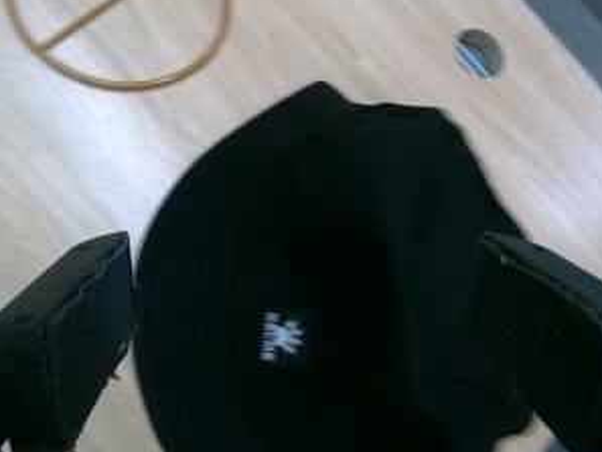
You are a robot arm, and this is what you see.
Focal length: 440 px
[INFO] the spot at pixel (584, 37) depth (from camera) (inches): 55.3
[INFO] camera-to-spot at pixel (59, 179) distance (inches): 10.7
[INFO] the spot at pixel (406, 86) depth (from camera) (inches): 14.9
